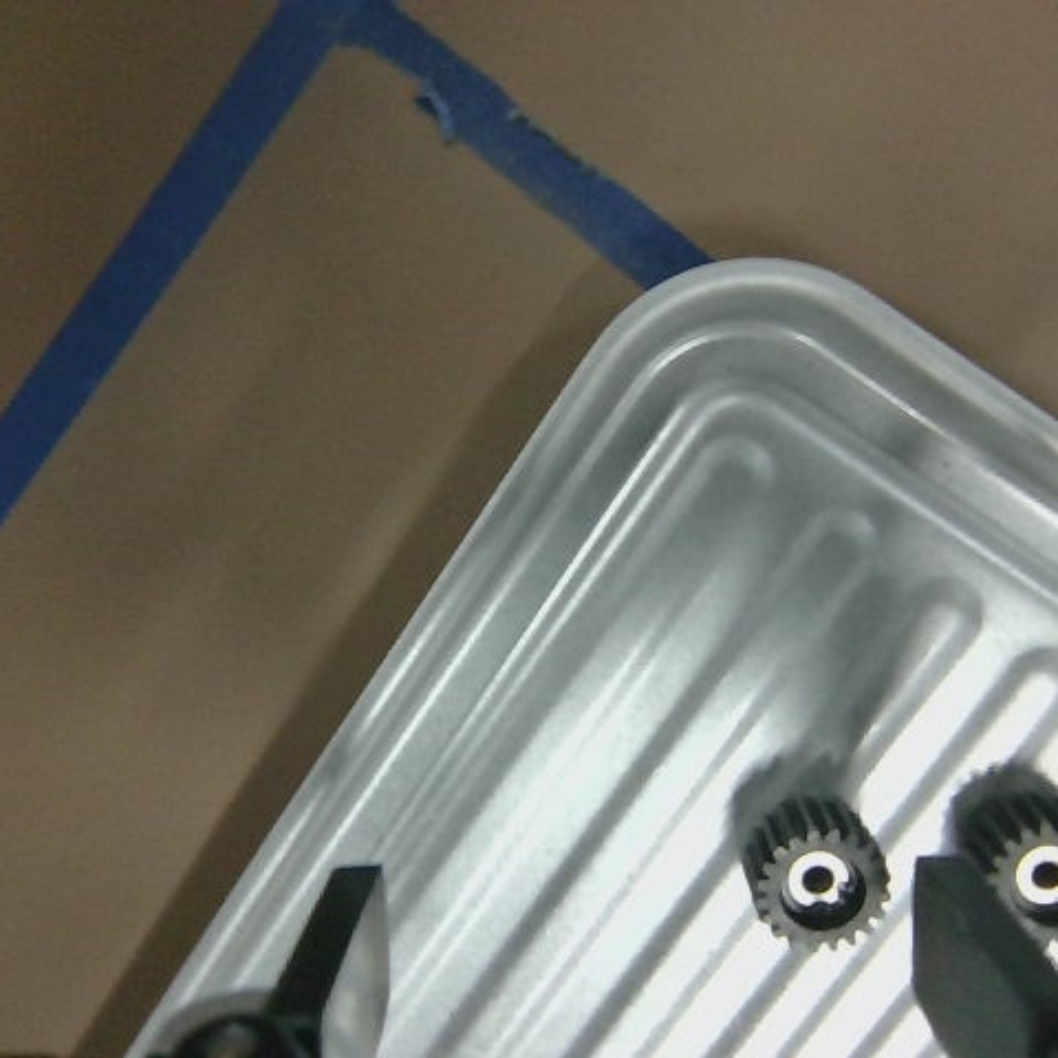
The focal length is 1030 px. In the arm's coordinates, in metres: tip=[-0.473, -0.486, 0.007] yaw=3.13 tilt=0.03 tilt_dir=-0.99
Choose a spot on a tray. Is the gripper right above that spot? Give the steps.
Tray: pixel (587, 519)
Where the gripper would land: (641, 873)
Gap right in the image ≈ -0.008 m
Gap up in the image ≈ 0.059 m
Image right, in the arm's axes = (cos(yaw), sin(yaw)) = (cos(3.13), sin(3.13)) = (-1.000, 0.012)
Image up, in the arm's axes = (-sin(yaw), cos(yaw)) = (-0.012, -1.000)
Move = gap right × image right + gap up × image up = -0.008 × (-1.000, 0.012) + 0.059 × (-0.012, -1.000) = (0.007, -0.059) m
Goal = tip + move = (-0.473, -0.486) + (0.007, -0.059) = (-0.466, -0.545) m
Distance to move = √(0.007² + (-0.059)²) = 0.059 m
Lined up (within 0.02 m)? 0.059 ≥ 0.02, so no
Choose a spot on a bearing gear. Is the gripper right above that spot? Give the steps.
Bearing gear: pixel (816, 876)
Where the gripper would land: (641, 873)
Gap right in the image ≈ 0.027 m
Gap up in the image ≈ 0.002 m
Image right, in the arm's axes = (cos(yaw), sin(yaw)) = (cos(3.13), sin(3.13)) = (-1.000, 0.012)
Image up, in the arm's axes = (-sin(yaw), cos(yaw)) = (-0.012, -1.000)
Move = gap right × image right + gap up × image up = 0.027 × (-1.000, 0.012) + 0.002 × (-0.012, -1.000) = (-0.027, -0.002) m
Goal = tip + move = (-0.473, -0.486) + (-0.027, -0.002) = (-0.500, -0.488) m
Distance to move = √((-0.027)² + (-0.002)²) = 0.027 m
Lined up (within 0.02 m)? 0.027 ≥ 0.02, so no
